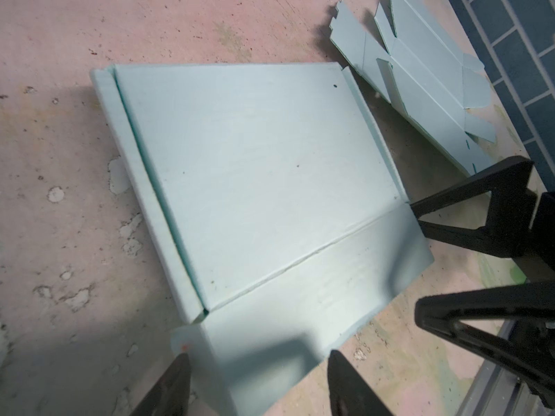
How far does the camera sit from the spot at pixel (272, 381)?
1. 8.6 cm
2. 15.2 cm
1.
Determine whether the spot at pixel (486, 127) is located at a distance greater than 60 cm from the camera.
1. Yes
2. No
2.
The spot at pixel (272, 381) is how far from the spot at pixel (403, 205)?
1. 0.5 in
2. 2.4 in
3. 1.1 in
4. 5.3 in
4.
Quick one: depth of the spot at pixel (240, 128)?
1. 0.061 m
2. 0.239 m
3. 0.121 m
3.
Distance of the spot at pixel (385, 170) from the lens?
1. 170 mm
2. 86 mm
1.
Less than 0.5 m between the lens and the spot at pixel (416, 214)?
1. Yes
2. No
1.
